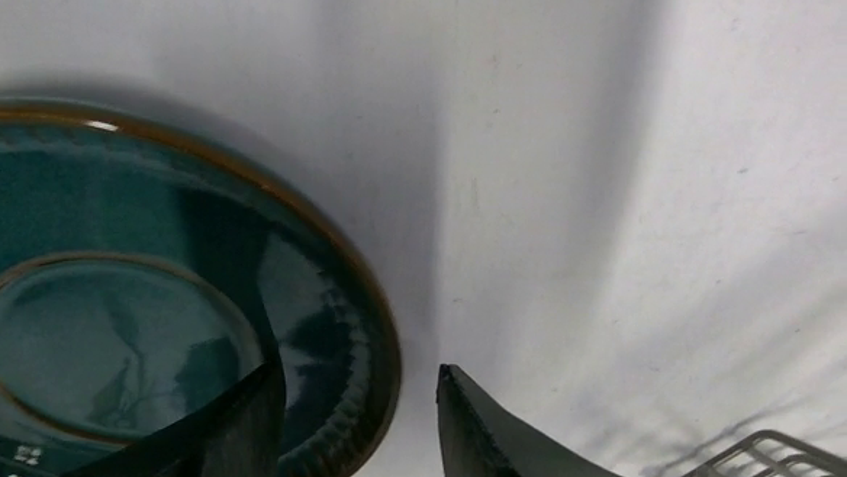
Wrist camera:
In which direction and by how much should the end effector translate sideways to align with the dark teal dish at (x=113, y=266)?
From here, 2.1 inches left.
